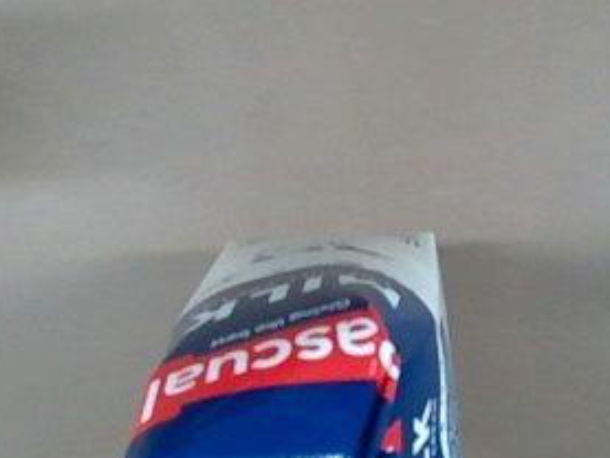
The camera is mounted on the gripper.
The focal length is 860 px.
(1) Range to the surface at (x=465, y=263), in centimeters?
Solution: 39.5 cm.
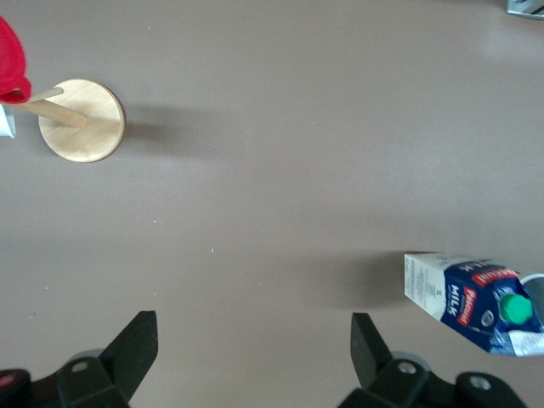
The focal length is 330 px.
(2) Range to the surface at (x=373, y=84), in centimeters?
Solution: 52.3 cm.
